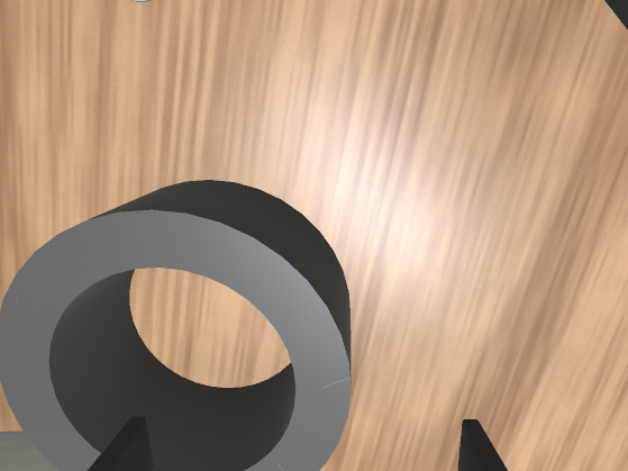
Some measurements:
Comparing the spot at (530,451) with the spot at (497,134), the nearer to the camera is the spot at (497,134).
From the viewpoint of this photo, the spot at (333,47) is 141 mm away.
The depth at the spot at (534,445) is 182 mm.
As far as I can tell, the spot at (348,15) is 137 mm from the camera.
